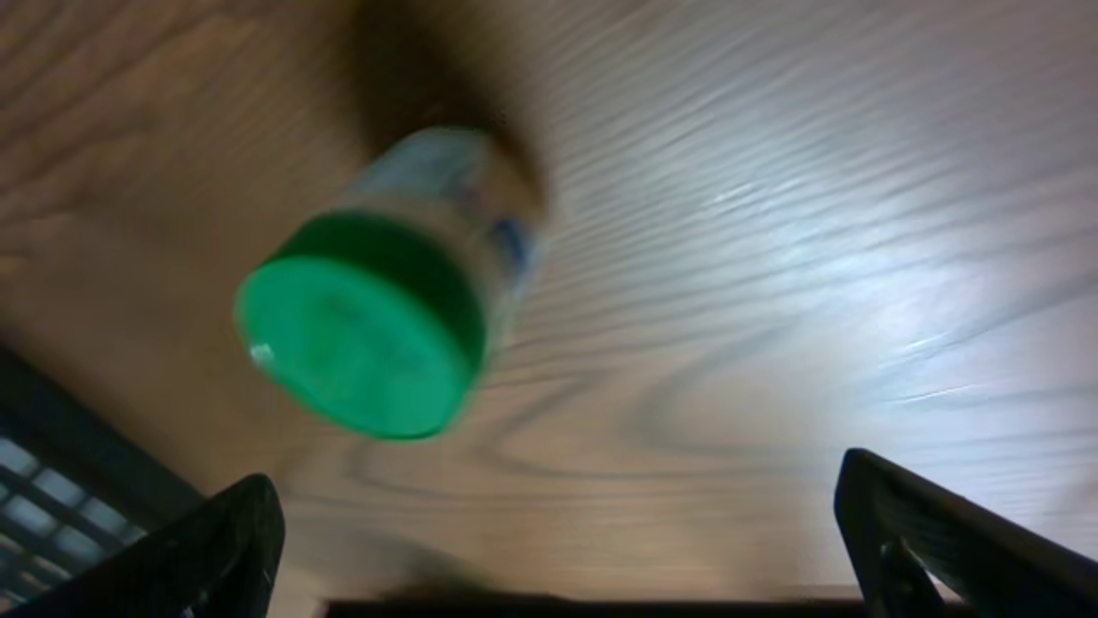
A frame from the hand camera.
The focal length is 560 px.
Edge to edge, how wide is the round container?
0.055 m
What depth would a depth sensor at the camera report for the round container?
0.131 m
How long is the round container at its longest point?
0.097 m
